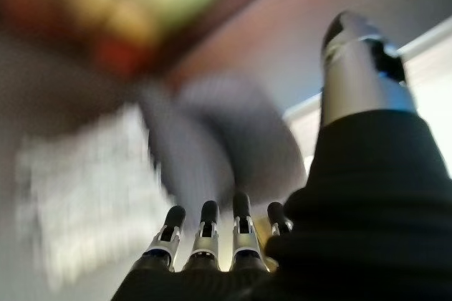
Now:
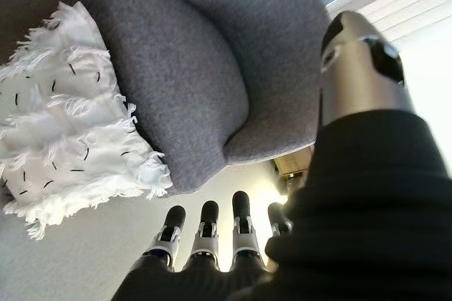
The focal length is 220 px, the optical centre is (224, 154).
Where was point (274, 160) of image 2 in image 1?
hidden
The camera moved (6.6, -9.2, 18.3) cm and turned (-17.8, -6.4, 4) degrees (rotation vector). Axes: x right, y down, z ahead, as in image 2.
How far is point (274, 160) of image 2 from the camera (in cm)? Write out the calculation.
In image 1: hidden, so can't triangulate
Depth: about 194.3 cm
